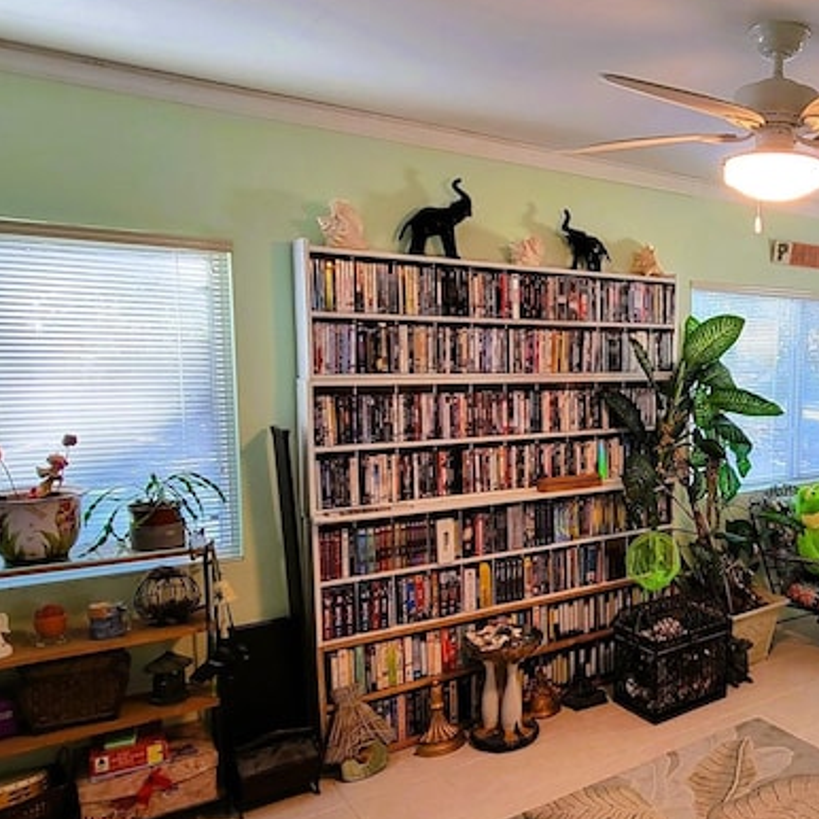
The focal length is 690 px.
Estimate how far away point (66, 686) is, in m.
2.250
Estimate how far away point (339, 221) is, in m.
2.670
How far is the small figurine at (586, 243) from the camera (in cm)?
341.2
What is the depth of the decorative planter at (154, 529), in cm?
234.0
